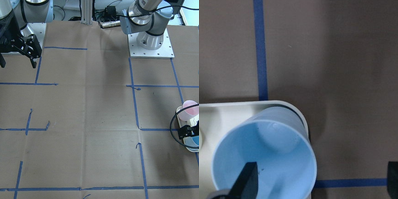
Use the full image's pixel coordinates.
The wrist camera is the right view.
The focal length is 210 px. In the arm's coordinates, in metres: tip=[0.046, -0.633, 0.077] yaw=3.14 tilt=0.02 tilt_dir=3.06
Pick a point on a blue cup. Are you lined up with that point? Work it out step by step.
Blue cup: pixel (263, 162)
Where the gripper would land: (318, 132)
Offset right in the image ≈ -0.058 m
Offset up in the image ≈ -0.021 m
Image right, in the arm's axes = (cos(yaw), sin(yaw)) = (cos(3.14), sin(3.14)) = (-1.000, 0.002)
Image up, in the arm's axes = (-sin(yaw), cos(yaw)) = (-0.002, -1.000)
Move = offset right · image right + offset up · image up = -0.058 · (-1.000, 0.002) + (-0.021) · (-0.002, -1.000) = (0.058, 0.021) m
New position = tip + move = (0.046, -0.633) + (0.058, 0.021) = (0.104, -0.612) m
Length of the move = √(0.058² + 0.021²) = 0.062 m
Lined up (within 0.02 m)? 0.062 ≥ 0.02, so no
